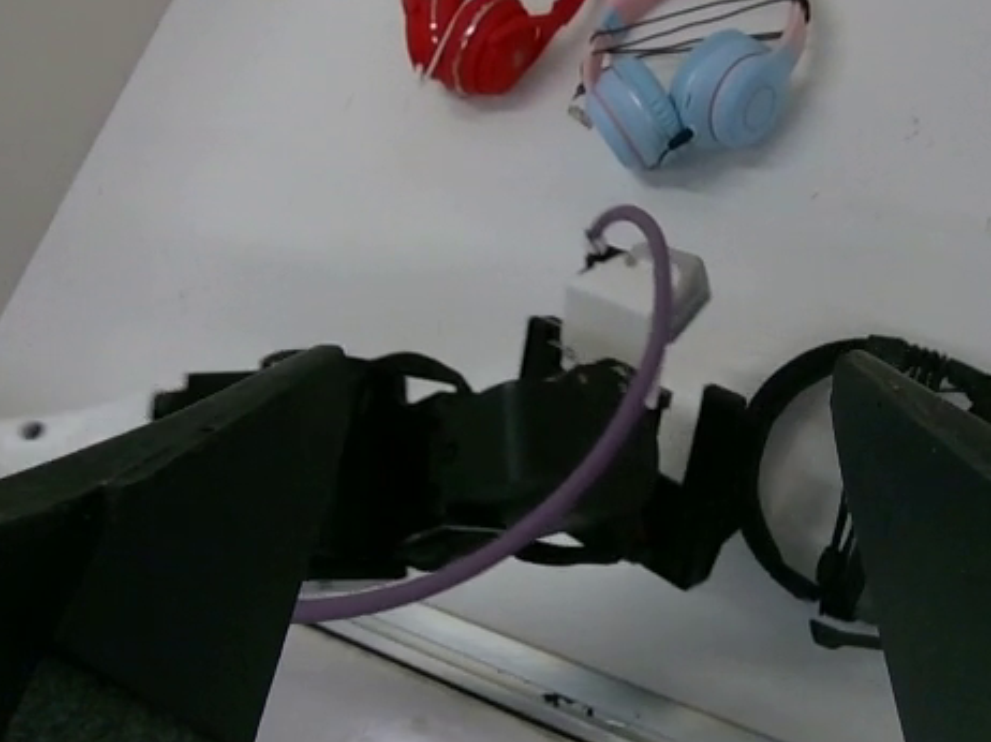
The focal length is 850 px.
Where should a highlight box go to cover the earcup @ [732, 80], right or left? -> right
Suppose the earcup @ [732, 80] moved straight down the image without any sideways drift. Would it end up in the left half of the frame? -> no
